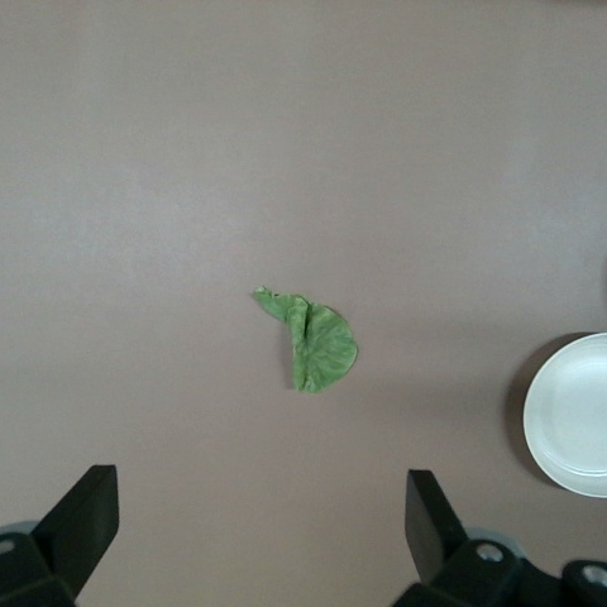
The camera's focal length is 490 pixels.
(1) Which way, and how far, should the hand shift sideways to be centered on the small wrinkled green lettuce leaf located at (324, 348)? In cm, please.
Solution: 4.7 right
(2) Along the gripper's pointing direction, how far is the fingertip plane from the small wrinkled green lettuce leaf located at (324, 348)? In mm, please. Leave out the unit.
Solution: 431
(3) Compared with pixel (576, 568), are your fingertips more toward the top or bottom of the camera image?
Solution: top
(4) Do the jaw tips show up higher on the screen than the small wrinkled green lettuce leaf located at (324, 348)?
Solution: no
